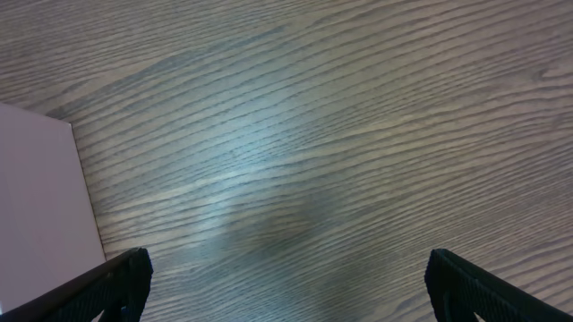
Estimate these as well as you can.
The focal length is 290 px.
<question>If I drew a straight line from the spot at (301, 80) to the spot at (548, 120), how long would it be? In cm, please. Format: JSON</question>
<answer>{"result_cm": 25.7}</answer>
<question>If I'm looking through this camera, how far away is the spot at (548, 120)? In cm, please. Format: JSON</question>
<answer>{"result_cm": 29.4}</answer>
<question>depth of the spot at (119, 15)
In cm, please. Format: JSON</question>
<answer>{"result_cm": 27.0}</answer>
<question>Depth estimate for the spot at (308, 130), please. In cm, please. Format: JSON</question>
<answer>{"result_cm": 27.5}</answer>
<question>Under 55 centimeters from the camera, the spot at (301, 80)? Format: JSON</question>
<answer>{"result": true}</answer>
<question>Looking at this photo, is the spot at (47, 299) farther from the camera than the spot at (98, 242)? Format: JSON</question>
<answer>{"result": false}</answer>
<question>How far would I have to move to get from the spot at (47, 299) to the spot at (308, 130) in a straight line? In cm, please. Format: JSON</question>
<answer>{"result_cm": 23.2}</answer>
